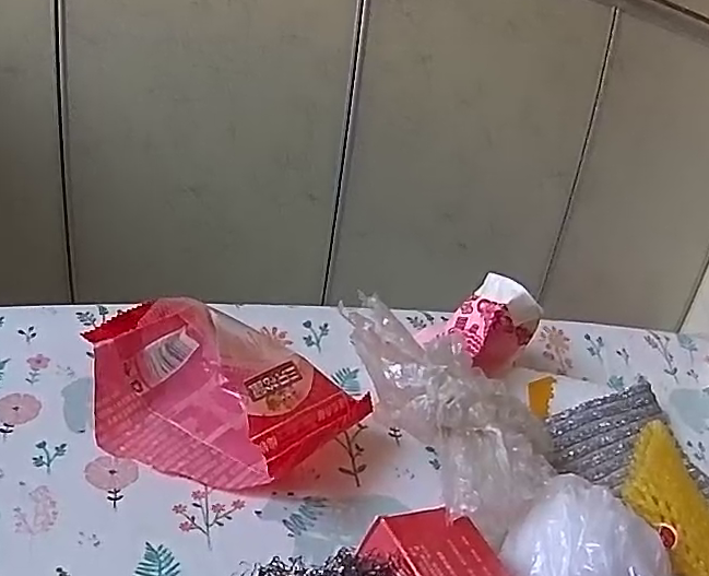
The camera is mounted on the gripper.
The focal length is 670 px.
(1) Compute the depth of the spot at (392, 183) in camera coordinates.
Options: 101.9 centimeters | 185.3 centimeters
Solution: 101.9 centimeters
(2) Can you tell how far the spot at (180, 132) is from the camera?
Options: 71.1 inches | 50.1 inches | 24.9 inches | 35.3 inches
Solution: 35.3 inches
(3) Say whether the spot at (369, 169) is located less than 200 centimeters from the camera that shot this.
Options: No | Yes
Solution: Yes
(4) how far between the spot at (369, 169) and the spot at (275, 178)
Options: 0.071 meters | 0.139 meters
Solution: 0.139 meters
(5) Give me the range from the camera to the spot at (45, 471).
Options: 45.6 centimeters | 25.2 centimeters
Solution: 25.2 centimeters
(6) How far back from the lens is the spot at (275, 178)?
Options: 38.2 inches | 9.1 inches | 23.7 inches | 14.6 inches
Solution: 38.2 inches
